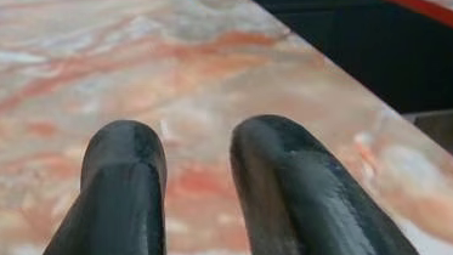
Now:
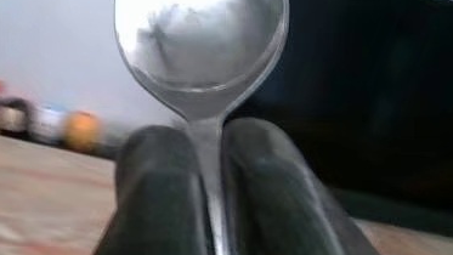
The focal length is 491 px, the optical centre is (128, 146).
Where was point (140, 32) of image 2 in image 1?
out of view
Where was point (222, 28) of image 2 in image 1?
out of view
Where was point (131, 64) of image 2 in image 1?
moved
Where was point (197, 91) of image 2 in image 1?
moved
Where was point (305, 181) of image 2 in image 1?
on the gripper
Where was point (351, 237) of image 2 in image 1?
on the gripper
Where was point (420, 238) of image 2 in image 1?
out of view
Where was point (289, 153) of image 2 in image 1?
on the gripper
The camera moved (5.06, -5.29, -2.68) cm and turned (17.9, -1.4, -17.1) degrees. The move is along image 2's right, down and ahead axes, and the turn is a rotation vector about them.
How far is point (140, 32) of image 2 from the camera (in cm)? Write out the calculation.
Match in image 1: out of view, so can't triangulate
Estimated depth ≈ 12.0 cm
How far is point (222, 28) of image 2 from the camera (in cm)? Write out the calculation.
Match in image 1: out of view, so can't triangulate
Estimated depth ≈ 11.8 cm
